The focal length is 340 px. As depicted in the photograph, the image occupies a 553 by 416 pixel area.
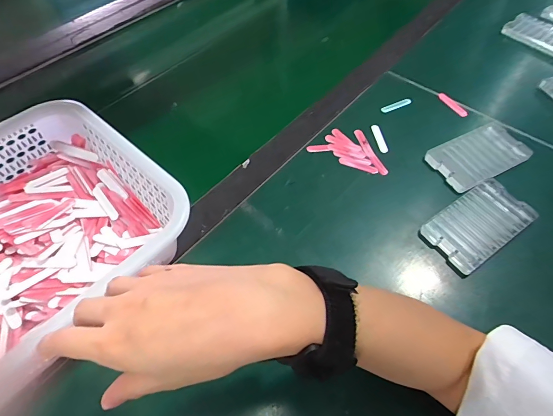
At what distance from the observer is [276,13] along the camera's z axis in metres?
1.707

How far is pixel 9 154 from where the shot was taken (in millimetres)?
394

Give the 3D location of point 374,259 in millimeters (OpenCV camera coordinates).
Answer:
(103, 54, 360)

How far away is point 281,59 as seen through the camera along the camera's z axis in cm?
196.2

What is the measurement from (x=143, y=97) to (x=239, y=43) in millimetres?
923

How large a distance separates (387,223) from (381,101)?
8.02 inches

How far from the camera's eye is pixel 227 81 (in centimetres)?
231.1

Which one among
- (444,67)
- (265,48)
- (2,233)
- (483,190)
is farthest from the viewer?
(265,48)

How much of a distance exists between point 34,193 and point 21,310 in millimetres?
133

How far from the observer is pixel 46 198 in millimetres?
381

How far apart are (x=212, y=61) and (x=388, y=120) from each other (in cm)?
201.4

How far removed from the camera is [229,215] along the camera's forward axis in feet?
1.309

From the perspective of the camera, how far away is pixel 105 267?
0.341 m

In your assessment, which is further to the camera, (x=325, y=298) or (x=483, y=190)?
(x=483, y=190)

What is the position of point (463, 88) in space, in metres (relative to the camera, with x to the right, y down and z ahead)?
(0.484, -0.307, 0.887)

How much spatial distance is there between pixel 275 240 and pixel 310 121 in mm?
215

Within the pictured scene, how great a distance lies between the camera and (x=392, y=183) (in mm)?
421

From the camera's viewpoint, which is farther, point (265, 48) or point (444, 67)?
point (265, 48)

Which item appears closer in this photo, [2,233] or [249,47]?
[2,233]

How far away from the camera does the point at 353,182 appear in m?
0.419

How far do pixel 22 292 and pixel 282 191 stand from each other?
0.282 m

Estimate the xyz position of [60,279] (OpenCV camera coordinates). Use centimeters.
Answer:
(-20.8, 6.9, 33.1)

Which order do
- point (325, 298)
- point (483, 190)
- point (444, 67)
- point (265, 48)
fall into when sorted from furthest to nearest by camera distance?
point (265, 48) > point (444, 67) > point (483, 190) > point (325, 298)
